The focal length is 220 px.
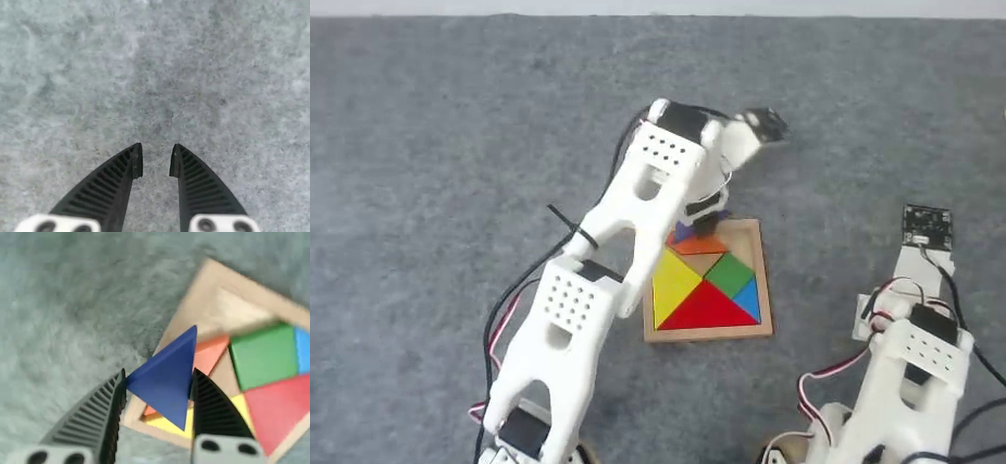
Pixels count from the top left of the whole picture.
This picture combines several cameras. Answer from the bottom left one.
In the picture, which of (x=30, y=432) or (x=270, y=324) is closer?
(x=270, y=324)

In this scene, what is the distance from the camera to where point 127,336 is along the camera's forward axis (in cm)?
13.8

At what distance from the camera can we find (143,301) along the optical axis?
0.129 metres

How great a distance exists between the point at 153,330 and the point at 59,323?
2.28 inches

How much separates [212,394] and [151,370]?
0.104ft

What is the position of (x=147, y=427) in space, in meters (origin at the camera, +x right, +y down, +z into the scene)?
(-0.005, 0.057, 0.155)

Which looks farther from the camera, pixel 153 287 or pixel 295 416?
pixel 295 416

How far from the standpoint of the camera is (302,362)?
0.133 m

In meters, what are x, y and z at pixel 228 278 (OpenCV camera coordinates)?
(0.039, -0.037, 0.115)

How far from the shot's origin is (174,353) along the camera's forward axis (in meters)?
0.106

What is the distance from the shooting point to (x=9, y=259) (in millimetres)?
121

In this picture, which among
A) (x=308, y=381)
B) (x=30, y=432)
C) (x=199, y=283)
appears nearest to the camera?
(x=199, y=283)

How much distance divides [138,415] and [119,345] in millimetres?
52

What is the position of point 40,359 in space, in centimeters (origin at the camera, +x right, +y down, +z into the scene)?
(-7.5, 0.7, 14.5)

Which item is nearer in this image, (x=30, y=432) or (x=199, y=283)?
(x=199, y=283)

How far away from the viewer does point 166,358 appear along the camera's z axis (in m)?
0.107

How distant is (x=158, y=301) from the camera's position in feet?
0.424

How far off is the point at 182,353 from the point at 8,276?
0.108 metres

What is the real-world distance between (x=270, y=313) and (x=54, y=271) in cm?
12.6

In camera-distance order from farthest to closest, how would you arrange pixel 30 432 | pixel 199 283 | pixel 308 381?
pixel 30 432 > pixel 308 381 > pixel 199 283

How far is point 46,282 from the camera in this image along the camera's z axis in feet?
0.413

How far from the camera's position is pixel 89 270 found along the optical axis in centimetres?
12.3

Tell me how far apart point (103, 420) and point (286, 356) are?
0.111 m
